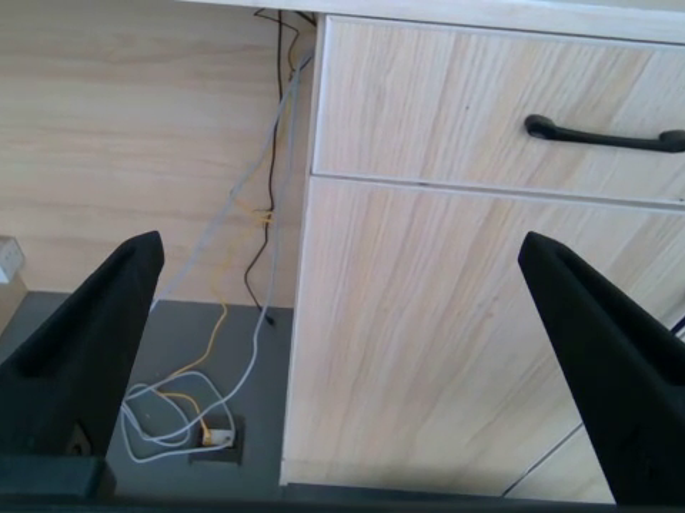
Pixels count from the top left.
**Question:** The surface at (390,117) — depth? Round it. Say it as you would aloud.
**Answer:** Thirty-five centimetres.

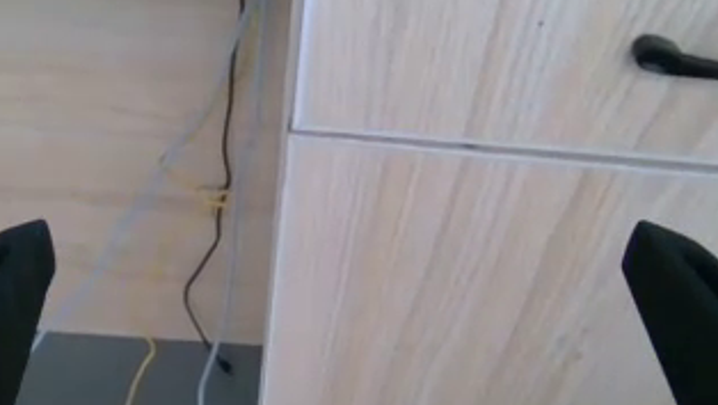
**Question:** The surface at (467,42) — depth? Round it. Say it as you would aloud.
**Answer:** Thirty-six centimetres.

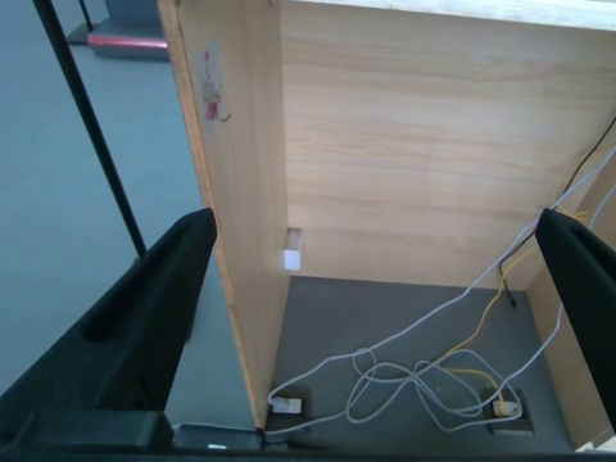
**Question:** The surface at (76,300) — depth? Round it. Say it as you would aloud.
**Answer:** One hundred twenty-three centimetres.

